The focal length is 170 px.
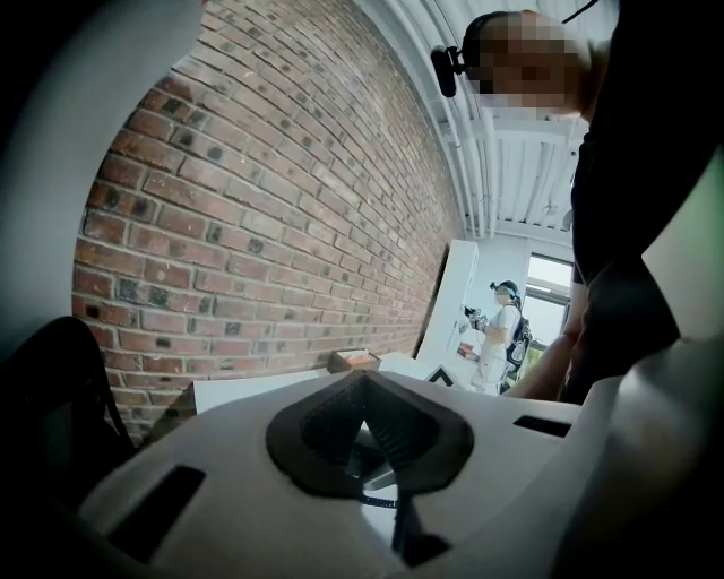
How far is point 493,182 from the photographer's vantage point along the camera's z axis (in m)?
1.29

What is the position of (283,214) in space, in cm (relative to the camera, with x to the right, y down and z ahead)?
(-22.5, -21.1, 43.8)

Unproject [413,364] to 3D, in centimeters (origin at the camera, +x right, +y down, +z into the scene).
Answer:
(35.0, 52.7, 109.2)

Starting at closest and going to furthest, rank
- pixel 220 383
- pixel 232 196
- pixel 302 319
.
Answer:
pixel 232 196 → pixel 220 383 → pixel 302 319

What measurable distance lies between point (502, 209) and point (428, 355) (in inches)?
97.68

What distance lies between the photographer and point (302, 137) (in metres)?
0.40

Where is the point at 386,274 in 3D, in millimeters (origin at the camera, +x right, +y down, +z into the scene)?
(132, -78, 937)

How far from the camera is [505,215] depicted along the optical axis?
2.18 metres

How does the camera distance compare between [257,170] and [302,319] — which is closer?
[257,170]

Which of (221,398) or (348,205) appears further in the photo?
(348,205)

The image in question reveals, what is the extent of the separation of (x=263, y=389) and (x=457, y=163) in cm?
216.5

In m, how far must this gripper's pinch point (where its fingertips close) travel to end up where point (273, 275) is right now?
0.45

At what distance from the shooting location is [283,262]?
47.9 cm

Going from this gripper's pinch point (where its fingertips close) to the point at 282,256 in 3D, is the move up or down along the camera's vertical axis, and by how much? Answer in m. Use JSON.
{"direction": "up", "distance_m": 0.148}

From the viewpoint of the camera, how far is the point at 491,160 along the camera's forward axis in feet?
3.45

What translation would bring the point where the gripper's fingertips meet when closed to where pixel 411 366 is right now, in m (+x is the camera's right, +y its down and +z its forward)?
(0.313, 0.468, 0.937)

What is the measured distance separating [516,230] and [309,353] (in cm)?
337.6

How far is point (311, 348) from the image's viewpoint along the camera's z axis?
2.121 feet

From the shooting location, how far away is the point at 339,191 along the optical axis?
0.56 m

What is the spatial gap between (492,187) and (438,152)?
740mm

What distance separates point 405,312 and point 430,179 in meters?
1.04

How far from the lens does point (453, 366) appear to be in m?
1.67

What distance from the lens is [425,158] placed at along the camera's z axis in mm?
990

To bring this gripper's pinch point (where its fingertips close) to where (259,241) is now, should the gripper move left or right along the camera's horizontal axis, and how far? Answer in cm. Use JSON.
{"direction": "left", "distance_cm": 28.3}

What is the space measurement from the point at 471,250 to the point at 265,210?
5.893 feet

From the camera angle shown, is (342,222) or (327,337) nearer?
(342,222)

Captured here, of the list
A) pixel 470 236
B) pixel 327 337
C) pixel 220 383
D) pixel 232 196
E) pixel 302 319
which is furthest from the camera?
pixel 470 236
